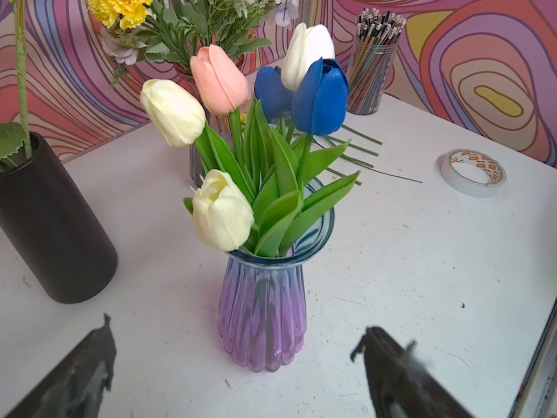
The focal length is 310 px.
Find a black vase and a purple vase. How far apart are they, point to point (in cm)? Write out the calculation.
Black vase: pixel (38, 205), depth ≈ 31.7 cm
Purple vase: pixel (262, 323), depth ≈ 29.3 cm
Offset across the image ≈ 24.7 cm
Depth offset = 31.7 − 29.3 = 2.4 cm
Straight-line distance = √(offset across the image² + depth offset²) = √(24.7² + 2.4²) = 24.8 cm
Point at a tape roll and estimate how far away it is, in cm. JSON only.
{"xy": [473, 158], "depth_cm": 56.5}
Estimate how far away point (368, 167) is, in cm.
57.8
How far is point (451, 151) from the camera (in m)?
0.57
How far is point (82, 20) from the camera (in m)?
0.56
